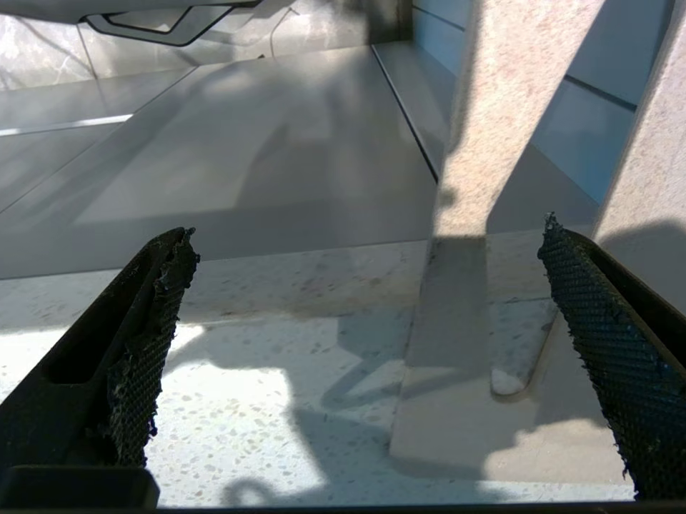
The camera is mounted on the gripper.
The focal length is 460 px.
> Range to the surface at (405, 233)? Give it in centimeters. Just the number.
24.4
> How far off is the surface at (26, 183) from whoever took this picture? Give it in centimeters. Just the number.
36.6
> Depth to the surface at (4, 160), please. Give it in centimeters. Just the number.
43.0
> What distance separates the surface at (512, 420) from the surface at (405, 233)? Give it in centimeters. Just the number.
10.4
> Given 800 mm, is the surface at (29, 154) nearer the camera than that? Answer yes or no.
yes
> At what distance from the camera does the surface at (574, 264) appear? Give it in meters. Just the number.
0.107
